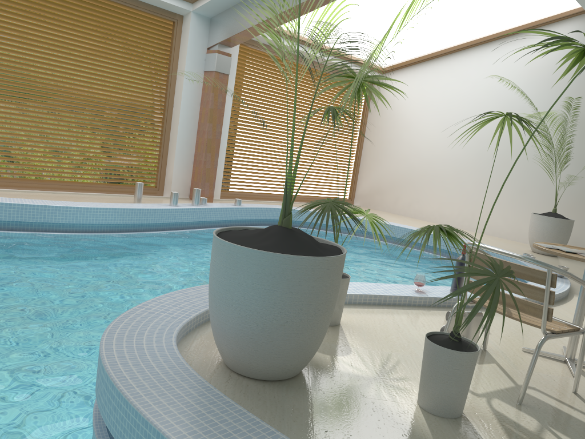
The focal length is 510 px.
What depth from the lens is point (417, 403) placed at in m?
2.39

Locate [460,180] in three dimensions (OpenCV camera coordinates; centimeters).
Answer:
(351, -81, 1061)

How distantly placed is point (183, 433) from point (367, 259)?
18.4ft

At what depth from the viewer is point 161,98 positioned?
28.4 feet

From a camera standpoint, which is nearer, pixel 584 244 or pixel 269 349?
pixel 269 349

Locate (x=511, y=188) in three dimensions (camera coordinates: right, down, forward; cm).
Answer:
(427, -61, 987)

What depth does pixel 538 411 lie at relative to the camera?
2500 millimetres

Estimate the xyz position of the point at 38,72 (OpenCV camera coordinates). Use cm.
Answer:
(-361, -209, 719)

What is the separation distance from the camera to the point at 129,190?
8267 mm

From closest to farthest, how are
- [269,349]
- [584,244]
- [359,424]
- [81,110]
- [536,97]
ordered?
[359,424]
[269,349]
[81,110]
[584,244]
[536,97]

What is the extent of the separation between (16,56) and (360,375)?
6.71m

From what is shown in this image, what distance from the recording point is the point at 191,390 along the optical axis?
204 centimetres

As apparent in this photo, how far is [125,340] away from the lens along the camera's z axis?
7.94 ft

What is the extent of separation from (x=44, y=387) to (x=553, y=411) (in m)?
2.55

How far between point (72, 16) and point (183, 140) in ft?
7.91

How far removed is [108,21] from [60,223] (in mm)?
3566

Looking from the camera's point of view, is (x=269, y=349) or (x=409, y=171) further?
(x=409, y=171)

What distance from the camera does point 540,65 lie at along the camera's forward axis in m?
9.51

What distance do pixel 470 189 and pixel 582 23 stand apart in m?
3.53

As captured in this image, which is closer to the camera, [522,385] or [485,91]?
[522,385]

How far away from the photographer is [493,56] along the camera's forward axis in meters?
10.1

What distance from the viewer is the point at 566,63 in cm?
919

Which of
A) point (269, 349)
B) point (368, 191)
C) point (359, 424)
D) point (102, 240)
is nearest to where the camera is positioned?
point (359, 424)
